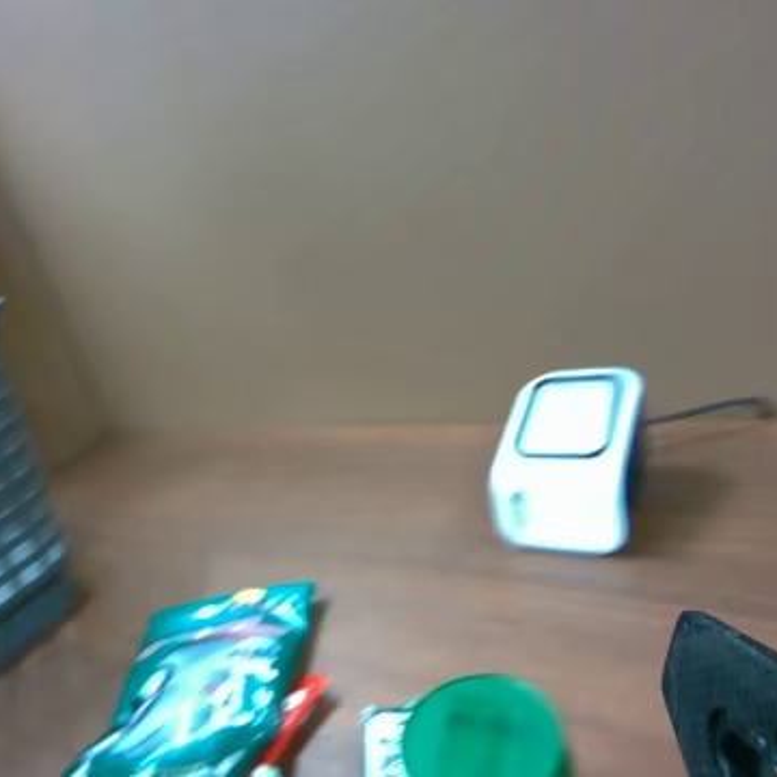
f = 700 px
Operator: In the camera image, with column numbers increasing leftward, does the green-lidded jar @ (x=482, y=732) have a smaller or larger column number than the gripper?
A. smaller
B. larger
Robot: A
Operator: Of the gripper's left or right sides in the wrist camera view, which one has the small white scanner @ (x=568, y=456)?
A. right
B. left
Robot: A
